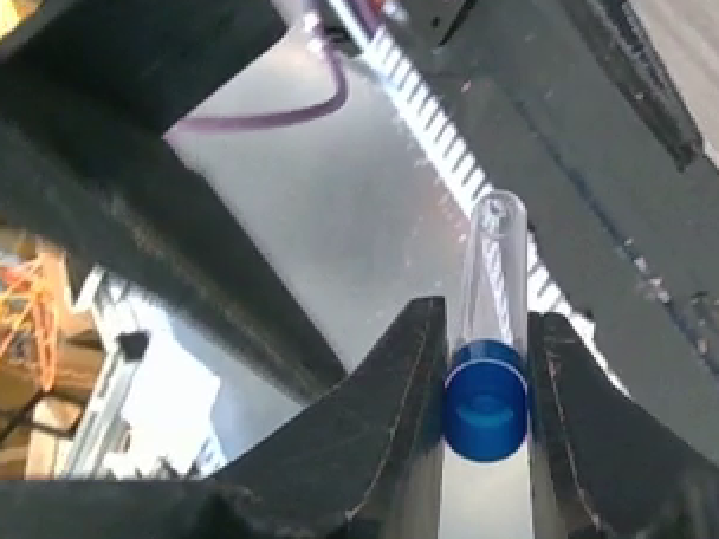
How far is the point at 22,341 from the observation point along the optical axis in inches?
129.55

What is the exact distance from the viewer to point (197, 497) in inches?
1.58

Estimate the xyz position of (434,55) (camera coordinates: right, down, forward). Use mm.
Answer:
(42, -119, 510)

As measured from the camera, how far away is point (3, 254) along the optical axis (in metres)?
3.40

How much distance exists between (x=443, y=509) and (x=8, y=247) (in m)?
3.12

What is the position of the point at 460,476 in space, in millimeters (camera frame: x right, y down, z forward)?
(57, 114, 519)

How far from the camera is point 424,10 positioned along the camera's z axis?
0.51m

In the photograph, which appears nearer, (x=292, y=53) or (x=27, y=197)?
(x=27, y=197)

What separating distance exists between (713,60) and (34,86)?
0.29 m

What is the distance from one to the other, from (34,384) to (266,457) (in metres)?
3.35

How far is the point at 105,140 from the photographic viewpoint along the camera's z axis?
0.17 metres

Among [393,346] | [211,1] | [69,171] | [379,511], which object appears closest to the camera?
[379,511]

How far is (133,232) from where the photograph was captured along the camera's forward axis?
163 millimetres

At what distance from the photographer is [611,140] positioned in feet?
1.36

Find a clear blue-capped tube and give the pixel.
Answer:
(495, 282)

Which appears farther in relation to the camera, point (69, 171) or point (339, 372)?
point (339, 372)

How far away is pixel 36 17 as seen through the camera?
6.89 inches

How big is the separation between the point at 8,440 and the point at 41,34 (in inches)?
121.14
